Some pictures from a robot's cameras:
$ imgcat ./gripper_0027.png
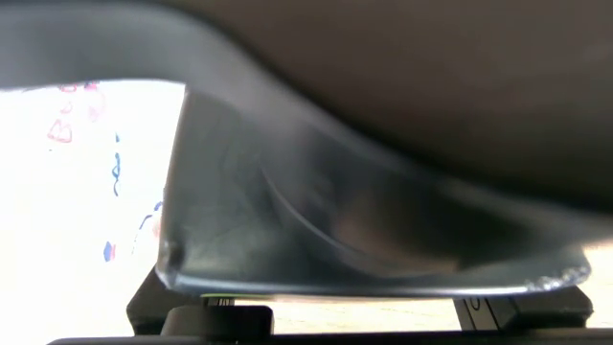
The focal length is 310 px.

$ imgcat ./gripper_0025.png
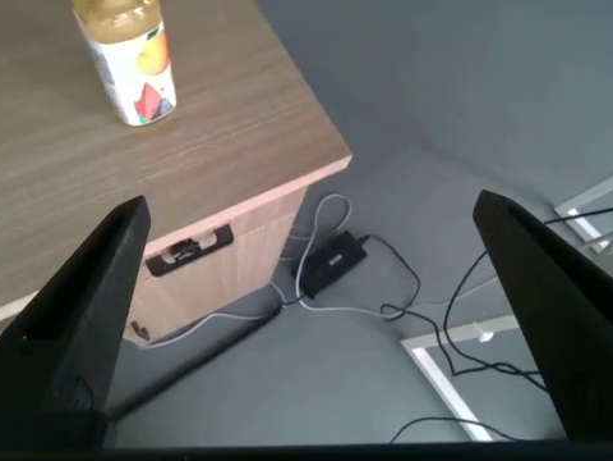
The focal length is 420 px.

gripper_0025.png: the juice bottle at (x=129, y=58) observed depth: 33 centimeters
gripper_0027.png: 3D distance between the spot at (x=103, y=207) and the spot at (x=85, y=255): 3 centimeters
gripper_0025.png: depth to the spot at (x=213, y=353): 105 centimeters
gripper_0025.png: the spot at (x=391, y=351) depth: 115 centimeters
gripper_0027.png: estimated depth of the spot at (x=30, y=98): 20 centimeters
